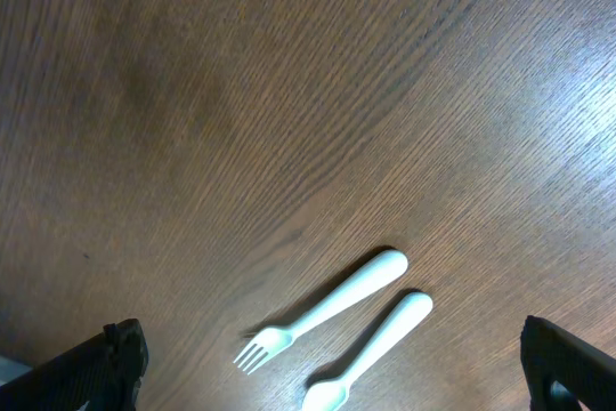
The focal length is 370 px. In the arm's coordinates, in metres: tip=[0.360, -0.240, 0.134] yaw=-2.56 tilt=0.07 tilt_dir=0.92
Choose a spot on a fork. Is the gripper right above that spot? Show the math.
Fork: at (385, 268)
Where the gripper would land: (340, 160)
Gap right in the image ≈ 0.032 m
Gap up in the image ≈ -0.074 m
Image right, in the arm's axes = (cos(yaw), sin(yaw)) = (cos(-2.56), sin(-2.56)) = (-0.836, -0.549)
Image up, in the arm's axes = (-sin(yaw), cos(yaw)) = (0.549, -0.836)
Move = gap right × image right + gap up × image up = 0.032 × (-0.836, -0.549) + (-0.074) × (0.549, -0.836) = (-0.067, 0.044) m
Goal = tip + move = (0.360, -0.240) + (-0.067, 0.044) = (0.293, -0.196) m
Distance to move = √((-0.067)² + 0.044²) = 0.080 m
Lined up (within 0.02 m)? 0.080 ≥ 0.02, so no
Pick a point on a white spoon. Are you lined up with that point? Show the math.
White spoon: at (333, 389)
Where the gripper would land: (340, 160)
Gap right in the image ≈ 0.000 m
Gap up in the image ≈ -0.197 m
Image right, in the arm's axes = (cos(yaw), sin(yaw)) = (cos(-2.56), sin(-2.56)) = (-0.836, -0.549)
Image up, in the arm's axes = (-sin(yaw), cos(yaw)) = (0.549, -0.836)
Move = gap right × image right + gap up × image up = 0.000 × (-0.836, -0.549) + (-0.197) × (0.549, -0.836) = (-0.108, 0.165) m
Goal = tip + move = (0.360, -0.240) + (-0.108, 0.165) = (0.252, -0.075) m
Distance to move = √((-0.108)² + 0.165²) = 0.197 m
Lined up (within 0.02 m)? 0.197 ≥ 0.02, so no
